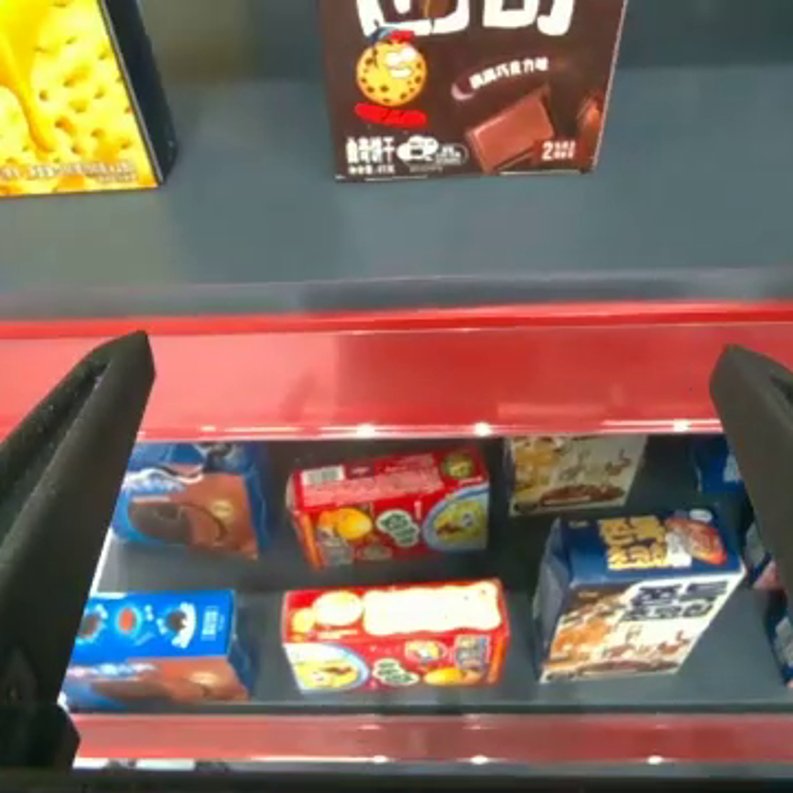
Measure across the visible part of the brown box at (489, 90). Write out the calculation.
Physical span ≈ 9.1 cm
Endpoints: (327, 90), (609, 90)
Span in pixels = 609 - 327 = 282 px
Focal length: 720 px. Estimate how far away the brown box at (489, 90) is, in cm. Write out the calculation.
Distance = focal length * physical span / span in pixels = 720 * 9.1 / 282 = 23.2 cm
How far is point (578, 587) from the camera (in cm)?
44.6
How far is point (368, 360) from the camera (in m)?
0.22
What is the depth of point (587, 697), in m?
0.56
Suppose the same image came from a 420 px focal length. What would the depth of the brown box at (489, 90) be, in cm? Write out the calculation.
Distance = focal length * physical span / span in pixels = 420 * 9.1 / 282 = 13.6 cm
